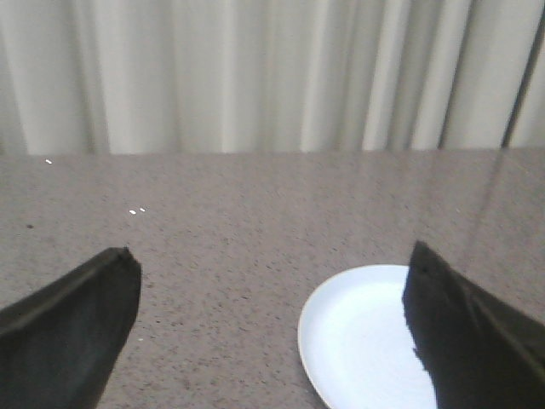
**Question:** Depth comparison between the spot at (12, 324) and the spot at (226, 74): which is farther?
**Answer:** spot at (226, 74)

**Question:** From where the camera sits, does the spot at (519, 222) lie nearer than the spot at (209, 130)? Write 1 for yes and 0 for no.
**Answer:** 1

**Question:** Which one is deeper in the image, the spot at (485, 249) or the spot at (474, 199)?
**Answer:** spot at (474, 199)

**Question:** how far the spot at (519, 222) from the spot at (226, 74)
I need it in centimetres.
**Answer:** 45.1

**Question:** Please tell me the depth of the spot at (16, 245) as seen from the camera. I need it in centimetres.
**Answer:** 46.4

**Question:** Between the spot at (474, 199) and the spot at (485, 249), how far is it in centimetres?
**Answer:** 12.0

